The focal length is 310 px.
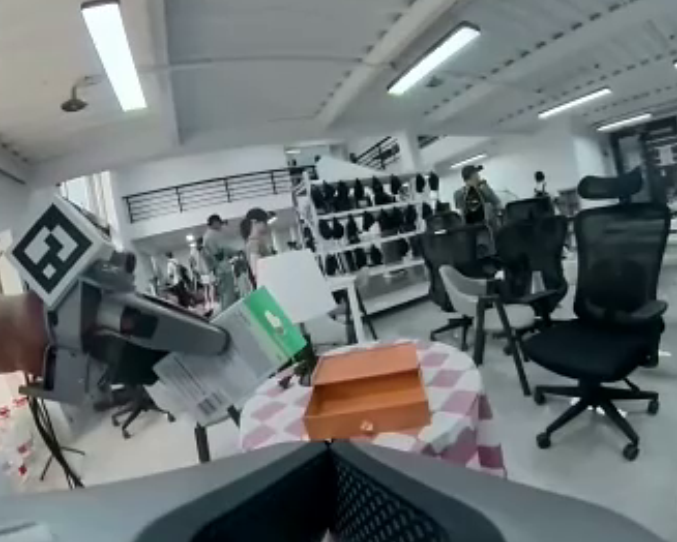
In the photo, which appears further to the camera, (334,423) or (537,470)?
(537,470)

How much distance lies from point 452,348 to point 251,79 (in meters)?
3.21

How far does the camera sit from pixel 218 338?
0.25 m

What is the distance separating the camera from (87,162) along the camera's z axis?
3.00m

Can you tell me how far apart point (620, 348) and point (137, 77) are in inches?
120.74

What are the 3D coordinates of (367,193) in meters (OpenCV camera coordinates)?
(0.366, -0.984, 3.903)

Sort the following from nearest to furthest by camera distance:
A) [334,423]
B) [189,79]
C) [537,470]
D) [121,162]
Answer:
[334,423]
[537,470]
[189,79]
[121,162]

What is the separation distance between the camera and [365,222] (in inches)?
151.54

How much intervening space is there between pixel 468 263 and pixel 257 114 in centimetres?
306.9

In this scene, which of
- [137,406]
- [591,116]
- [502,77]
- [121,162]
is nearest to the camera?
[137,406]

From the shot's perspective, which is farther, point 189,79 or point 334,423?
point 189,79

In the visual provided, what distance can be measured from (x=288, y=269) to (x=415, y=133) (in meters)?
4.66

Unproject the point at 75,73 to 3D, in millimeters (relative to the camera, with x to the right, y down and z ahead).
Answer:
(-2025, -1570, 1784)

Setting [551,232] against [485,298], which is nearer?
[485,298]

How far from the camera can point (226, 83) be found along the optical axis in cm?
281.7

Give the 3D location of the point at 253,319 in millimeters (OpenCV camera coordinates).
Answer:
(-74, 42, 266)

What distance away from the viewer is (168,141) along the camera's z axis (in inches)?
130.27

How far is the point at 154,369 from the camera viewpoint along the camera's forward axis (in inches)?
9.39

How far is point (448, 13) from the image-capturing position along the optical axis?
227.8 cm

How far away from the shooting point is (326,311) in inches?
30.24

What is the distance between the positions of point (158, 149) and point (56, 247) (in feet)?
12.78

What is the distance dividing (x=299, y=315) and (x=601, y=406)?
145.3cm

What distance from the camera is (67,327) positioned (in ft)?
0.60
